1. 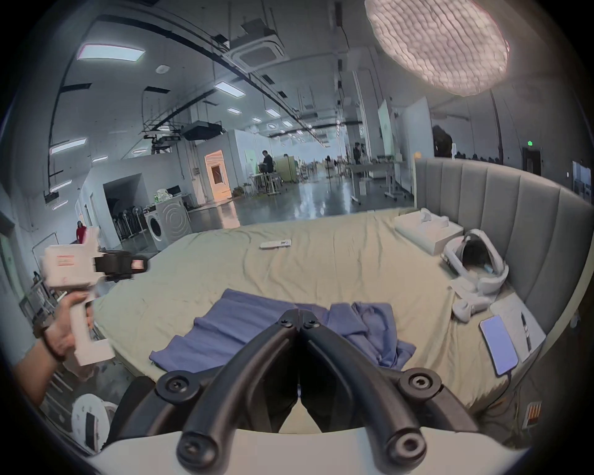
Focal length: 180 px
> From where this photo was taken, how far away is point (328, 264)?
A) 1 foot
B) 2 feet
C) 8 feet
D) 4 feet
B
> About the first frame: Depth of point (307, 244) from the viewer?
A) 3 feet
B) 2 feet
A
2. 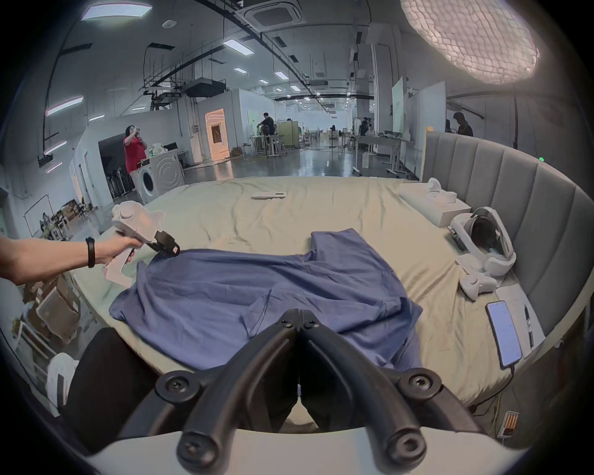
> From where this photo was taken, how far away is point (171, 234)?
2 feet.
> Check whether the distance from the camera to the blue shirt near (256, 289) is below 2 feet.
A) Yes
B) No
A
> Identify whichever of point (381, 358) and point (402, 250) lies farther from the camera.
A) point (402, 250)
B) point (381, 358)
A
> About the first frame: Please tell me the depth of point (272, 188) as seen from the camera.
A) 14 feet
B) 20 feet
B
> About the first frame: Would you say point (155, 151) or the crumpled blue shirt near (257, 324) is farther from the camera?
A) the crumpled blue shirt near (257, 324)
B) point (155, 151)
B
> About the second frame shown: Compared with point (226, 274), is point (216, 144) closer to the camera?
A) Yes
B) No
B
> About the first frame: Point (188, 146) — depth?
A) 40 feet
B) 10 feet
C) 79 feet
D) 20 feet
D
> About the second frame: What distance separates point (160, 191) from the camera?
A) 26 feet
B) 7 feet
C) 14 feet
B
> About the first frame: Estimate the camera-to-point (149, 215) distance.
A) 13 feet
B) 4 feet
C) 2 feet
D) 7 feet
D
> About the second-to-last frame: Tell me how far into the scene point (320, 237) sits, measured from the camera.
3 feet.
